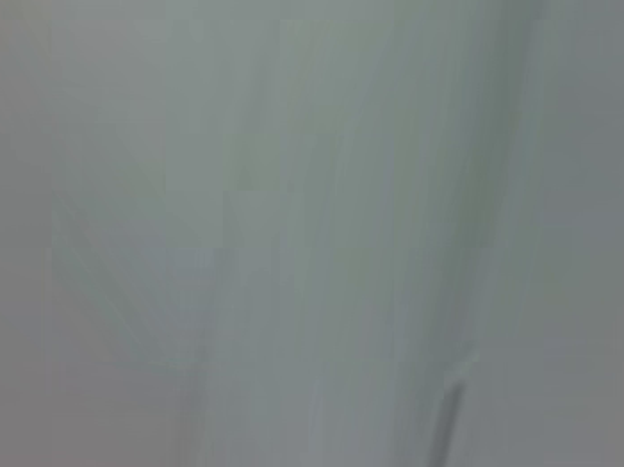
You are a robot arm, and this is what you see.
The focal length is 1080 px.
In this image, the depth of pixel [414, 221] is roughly 0.734 meters.
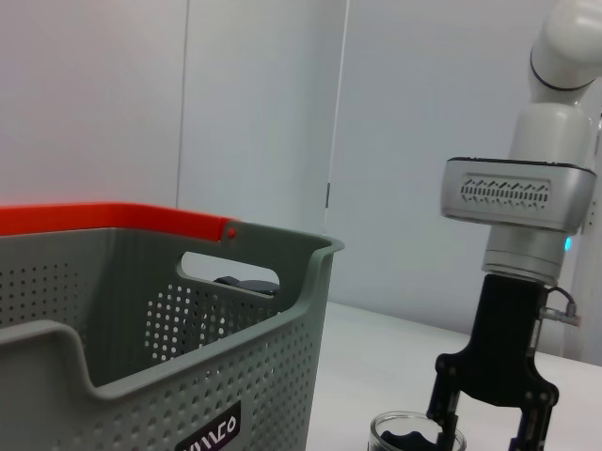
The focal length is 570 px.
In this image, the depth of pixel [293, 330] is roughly 0.390 meters.
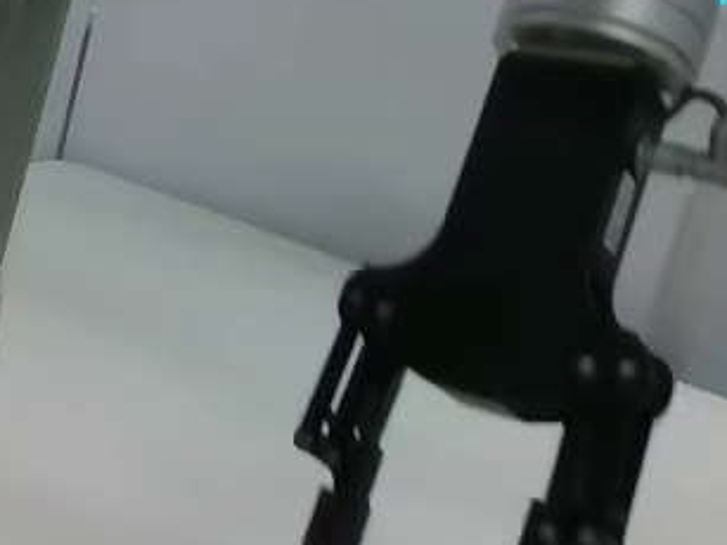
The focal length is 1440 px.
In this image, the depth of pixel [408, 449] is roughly 0.643 meters.
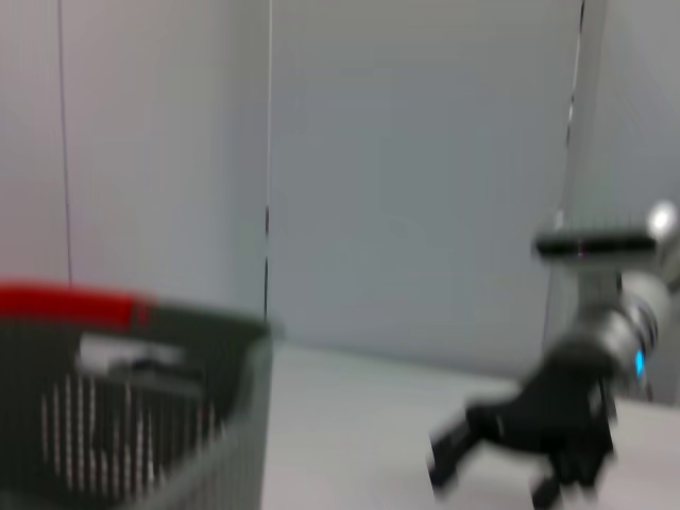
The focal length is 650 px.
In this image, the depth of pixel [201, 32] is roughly 0.726 meters.
